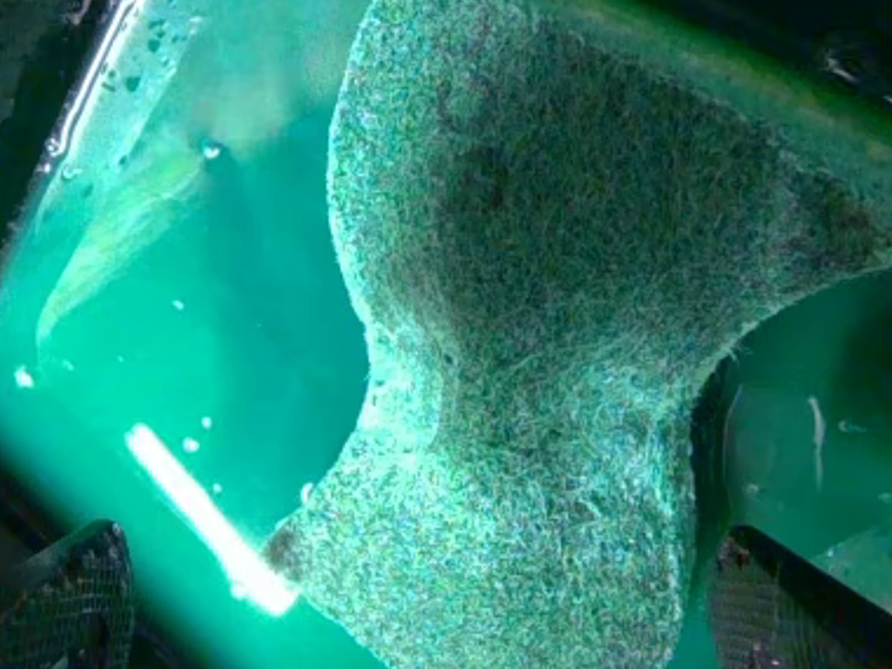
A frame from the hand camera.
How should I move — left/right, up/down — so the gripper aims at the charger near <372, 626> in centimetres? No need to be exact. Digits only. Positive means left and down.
No charger in this image.
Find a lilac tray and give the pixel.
Not in this picture.
Find the rectangular green tray. Give the pixel, then the depth in centimetres.
<217, 226>, 15cm
